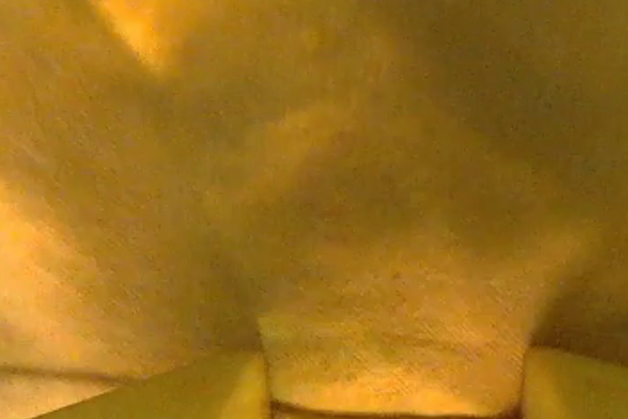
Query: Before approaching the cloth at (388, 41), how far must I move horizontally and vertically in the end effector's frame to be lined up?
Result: 0.1 centimetres left and 4.6 centimetres up
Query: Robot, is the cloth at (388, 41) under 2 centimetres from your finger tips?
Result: nope
